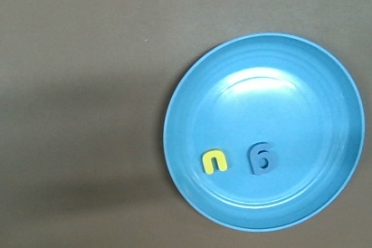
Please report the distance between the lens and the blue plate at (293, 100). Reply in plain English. The camera is 35.2 cm from the blue plate at (293, 100).
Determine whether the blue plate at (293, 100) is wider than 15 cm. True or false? true
